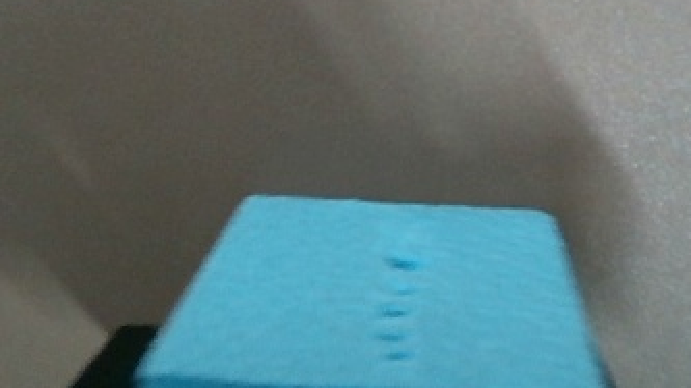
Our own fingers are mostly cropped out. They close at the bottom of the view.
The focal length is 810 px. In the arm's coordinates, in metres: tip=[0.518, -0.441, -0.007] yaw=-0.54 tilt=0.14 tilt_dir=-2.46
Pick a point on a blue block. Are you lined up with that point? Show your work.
Blue block: at (372, 382)
Spot straight below the gripper: (355, 382)
Error right in the image ≈ 0.010 m
Error up in the image ≈ 0.038 m
Image right, in the arm's axes = (cos(yaw), sin(yaw)) = (cos(-0.54), sin(-0.54)) = (0.858, -0.514)
Image up, in the arm's axes = (-sin(yaw), cos(yaw)) = (0.514, 0.858)
Move = error right * image right + error up * image up = 0.010 * (0.858, -0.514) + 0.038 * (0.514, 0.858) = (0.028, 0.027) m
Goal = tip + move = (0.518, -0.441) + (0.028, 0.027) = (0.546, -0.414) m
Distance to move = sqrt(0.028^2 + 0.027^2) = 0.039 m
Lined up (within 0.02 m)? 0.039 >= 0.02, so no
